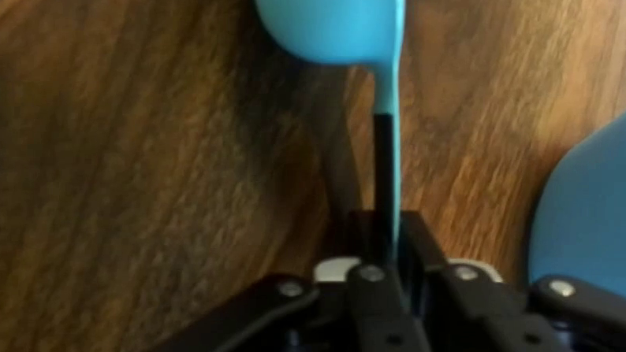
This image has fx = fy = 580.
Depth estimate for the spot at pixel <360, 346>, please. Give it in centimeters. 10 cm, roughly.
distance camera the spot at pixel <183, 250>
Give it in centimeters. 15 cm or so.
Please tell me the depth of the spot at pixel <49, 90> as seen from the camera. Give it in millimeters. Its depth is about 130 mm.
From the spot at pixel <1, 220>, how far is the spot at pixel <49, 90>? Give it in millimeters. About 31 mm apart.
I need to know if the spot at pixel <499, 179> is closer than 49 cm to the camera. yes
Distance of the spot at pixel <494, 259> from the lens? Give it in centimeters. Approximately 22 cm.
